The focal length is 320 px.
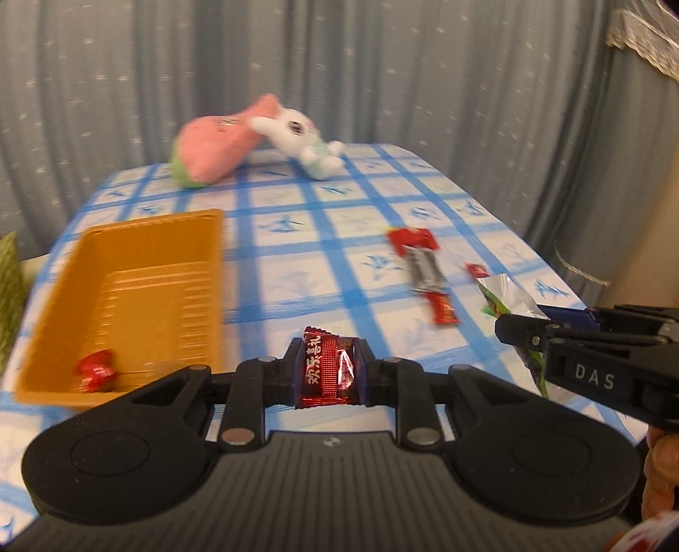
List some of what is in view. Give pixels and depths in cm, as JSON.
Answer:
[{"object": "red candy", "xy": [327, 368], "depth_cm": 13.1}]

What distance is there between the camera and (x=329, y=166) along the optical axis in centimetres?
57.5

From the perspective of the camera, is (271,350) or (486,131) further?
(486,131)

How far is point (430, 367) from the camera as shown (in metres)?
0.29

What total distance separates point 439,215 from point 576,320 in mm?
390

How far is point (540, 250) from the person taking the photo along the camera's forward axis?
4.414 ft

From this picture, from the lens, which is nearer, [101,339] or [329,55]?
[101,339]

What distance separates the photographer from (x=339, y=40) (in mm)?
628

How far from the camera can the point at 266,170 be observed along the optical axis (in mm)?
645

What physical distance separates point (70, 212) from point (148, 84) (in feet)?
1.47

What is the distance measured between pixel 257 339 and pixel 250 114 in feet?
1.40

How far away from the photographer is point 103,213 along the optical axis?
0.49 m

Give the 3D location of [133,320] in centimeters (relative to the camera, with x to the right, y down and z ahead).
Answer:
(-23.0, 6.1, 31.4)

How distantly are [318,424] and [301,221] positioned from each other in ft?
1.05

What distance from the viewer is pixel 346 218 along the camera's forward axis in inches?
19.67

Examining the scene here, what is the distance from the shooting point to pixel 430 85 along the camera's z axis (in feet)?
2.58

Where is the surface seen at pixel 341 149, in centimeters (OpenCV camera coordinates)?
(2.3, -24.4, 61.9)

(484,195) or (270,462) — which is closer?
(270,462)
